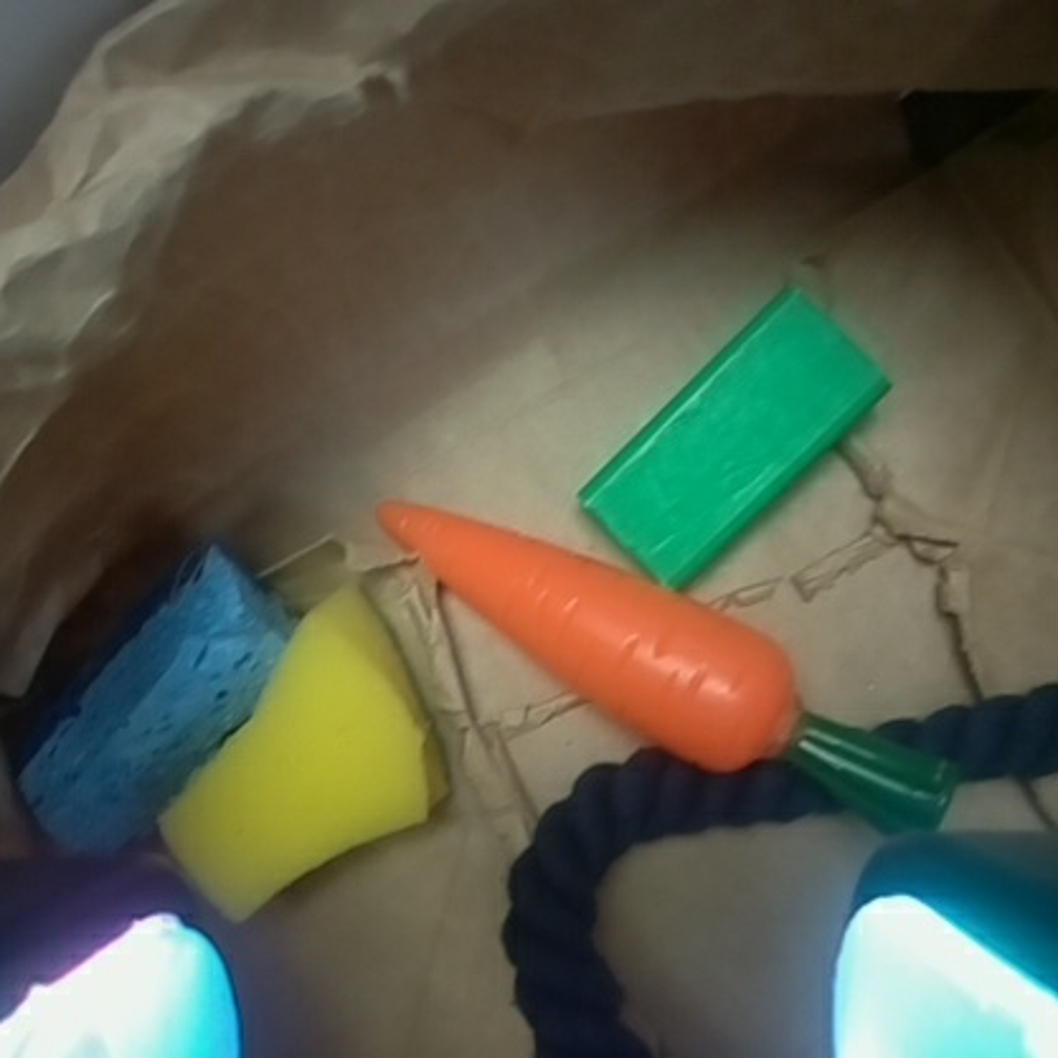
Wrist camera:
sensor-to-green block distance ... 16.7 cm
the green block grip opening ... 2.9 cm
the green block real-world length ... 6.1 cm
